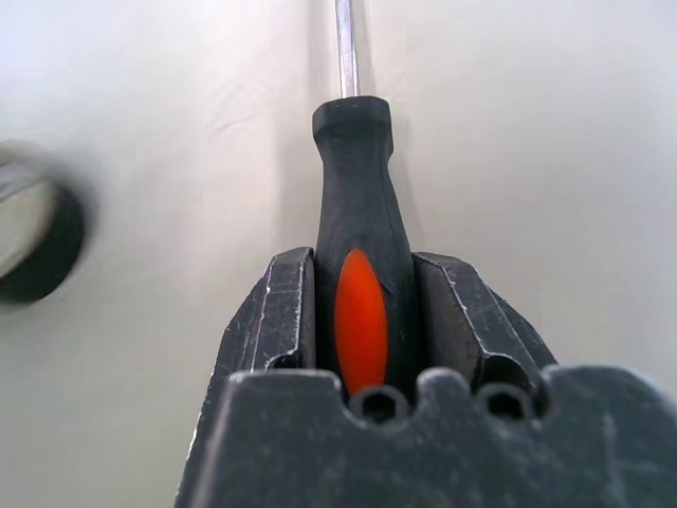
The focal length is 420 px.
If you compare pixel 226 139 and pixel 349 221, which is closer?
pixel 349 221

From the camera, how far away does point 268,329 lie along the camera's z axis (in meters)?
0.06

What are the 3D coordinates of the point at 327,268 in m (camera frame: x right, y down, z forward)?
(-0.001, 0.003, 0.087)

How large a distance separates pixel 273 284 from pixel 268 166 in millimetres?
56

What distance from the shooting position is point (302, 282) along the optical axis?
0.07 m

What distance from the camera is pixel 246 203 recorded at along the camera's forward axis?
0.12 metres

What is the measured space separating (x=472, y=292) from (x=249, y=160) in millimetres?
78

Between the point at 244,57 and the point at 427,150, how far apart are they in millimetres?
68

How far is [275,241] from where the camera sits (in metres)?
0.11

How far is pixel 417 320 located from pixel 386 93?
7.1 centimetres

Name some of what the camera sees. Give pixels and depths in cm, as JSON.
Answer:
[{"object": "black-and-orange screwdriver", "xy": [360, 266], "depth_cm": 8.3}]

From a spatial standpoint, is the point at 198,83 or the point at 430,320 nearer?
the point at 430,320

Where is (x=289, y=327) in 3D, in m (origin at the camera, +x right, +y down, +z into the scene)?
(-0.006, 0.011, 0.064)

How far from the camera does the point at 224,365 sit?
0.201ft

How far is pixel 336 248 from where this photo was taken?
88mm

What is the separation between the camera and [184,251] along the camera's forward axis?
11.3 cm

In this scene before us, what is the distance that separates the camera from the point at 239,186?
0.392 feet

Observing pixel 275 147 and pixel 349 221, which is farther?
pixel 275 147
